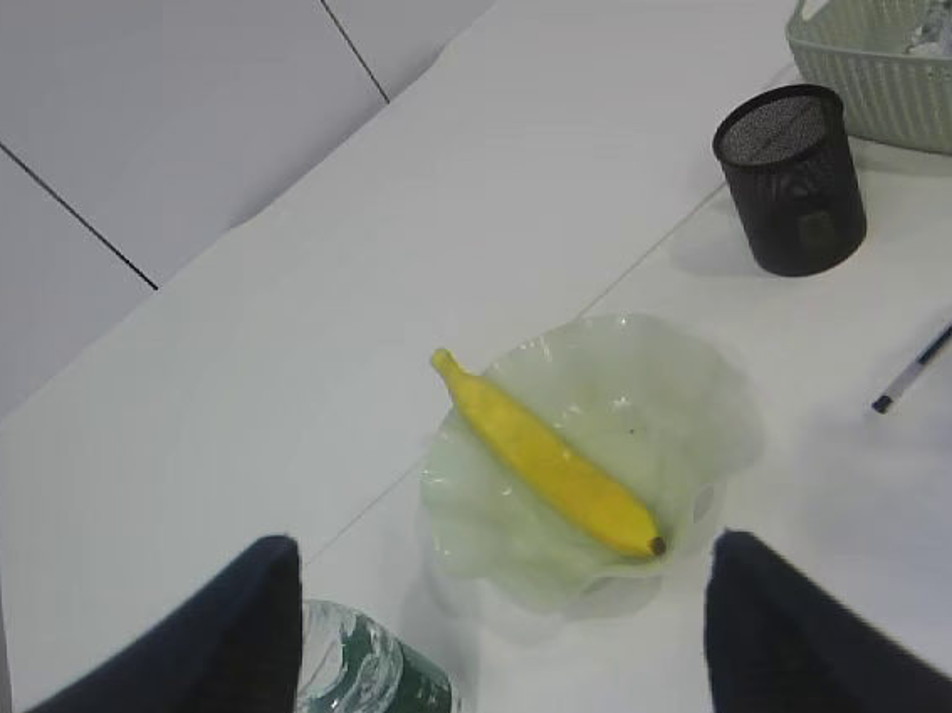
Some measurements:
Sideways move to line up with the banana, please. Tell me briefly.
It's 34 mm right.
Should you shift left or right to be lined up with the pale green plate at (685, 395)? Tell me briefly.
My answer: right.
how far do I still have to push forward to be even with the pale green plate
Tell me briefly.
About 406 mm along the axis.
depth from camera for the banana
Tell me briefly.
Somewhere near 558 mm.
